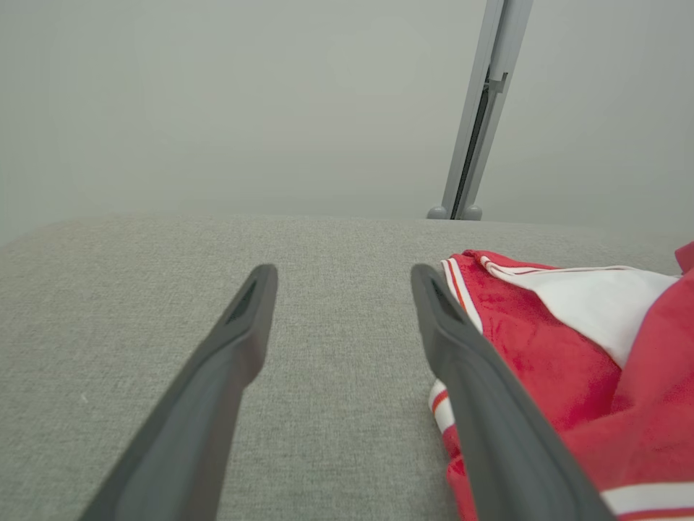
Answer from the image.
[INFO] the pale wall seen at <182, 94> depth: 58.3cm
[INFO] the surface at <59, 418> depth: 17.9cm
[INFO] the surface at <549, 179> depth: 73.1cm
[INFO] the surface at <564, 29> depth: 57.9cm
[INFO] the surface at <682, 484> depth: 14.2cm
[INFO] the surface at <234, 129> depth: 62.2cm
